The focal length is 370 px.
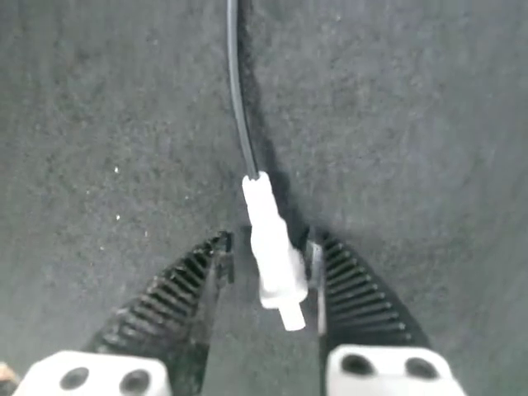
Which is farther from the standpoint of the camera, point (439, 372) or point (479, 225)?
point (479, 225)

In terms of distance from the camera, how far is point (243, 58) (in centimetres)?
9.7

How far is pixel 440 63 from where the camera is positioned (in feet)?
0.302

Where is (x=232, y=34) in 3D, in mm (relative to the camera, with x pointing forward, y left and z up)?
(95, 7, 40)

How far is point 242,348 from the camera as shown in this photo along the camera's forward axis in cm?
15.8

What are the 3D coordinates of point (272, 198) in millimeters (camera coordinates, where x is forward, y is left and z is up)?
(114, -4, -2)

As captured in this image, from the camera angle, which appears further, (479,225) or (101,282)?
(101,282)

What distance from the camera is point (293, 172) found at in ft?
0.369

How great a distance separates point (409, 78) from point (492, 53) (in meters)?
0.019

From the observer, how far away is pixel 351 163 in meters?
0.108

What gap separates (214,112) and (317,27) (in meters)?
0.035

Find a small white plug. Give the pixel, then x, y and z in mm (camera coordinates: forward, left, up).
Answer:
(272, 248), at (112, -4, -17)

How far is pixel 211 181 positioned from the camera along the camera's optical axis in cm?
11.8

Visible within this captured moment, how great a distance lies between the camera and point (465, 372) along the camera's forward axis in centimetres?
14.8

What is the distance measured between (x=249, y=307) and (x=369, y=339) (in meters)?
0.069

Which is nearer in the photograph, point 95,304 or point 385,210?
point 385,210

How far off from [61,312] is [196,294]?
94 millimetres

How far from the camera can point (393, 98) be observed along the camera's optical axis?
9.8 centimetres
